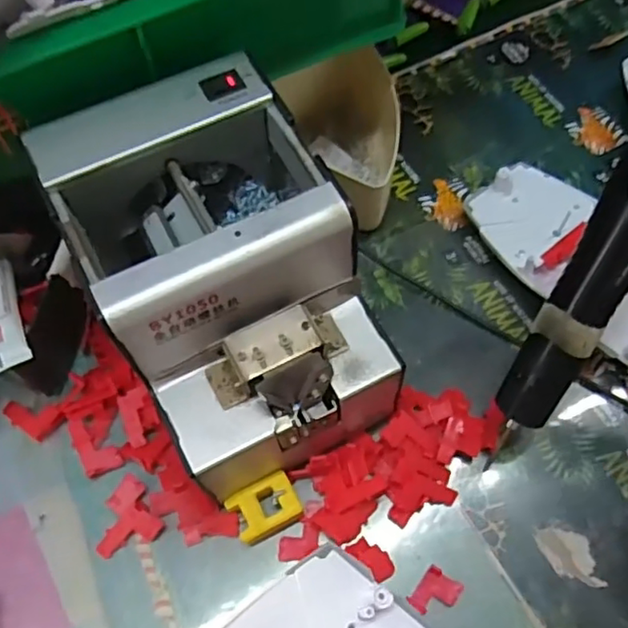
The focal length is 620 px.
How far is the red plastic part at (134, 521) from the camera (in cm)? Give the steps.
Edges: (96, 552), (162, 519)
Real size: about 4.4 cm
Size in pixels = sqrt((162 - 96)^2 + (552 - 519)^2) = 74 px
Depth = focal length * real size / size in pixels = 620 * 4.4 / 74 = 36.9 cm
